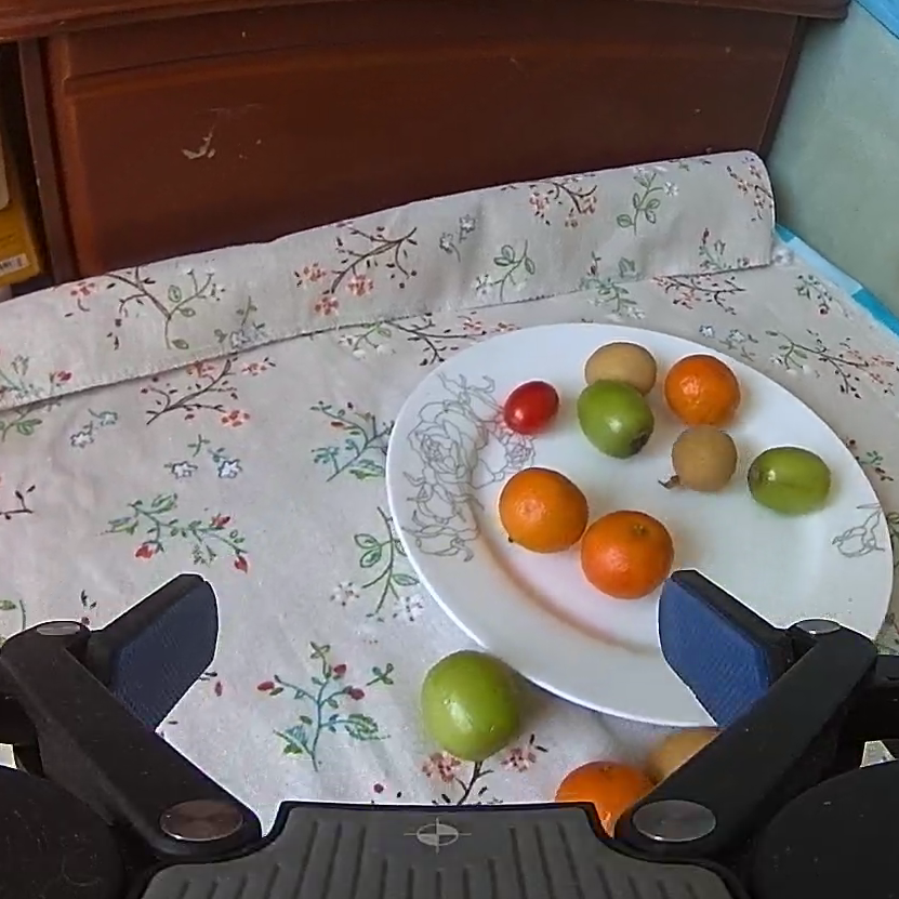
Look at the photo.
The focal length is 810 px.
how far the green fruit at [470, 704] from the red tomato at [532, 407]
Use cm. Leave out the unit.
13.4
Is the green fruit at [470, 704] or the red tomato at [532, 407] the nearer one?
green fruit
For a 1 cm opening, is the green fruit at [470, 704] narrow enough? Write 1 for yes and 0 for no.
0
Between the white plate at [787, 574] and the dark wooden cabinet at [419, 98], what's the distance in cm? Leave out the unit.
26.5
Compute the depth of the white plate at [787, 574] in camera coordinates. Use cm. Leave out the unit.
28.2
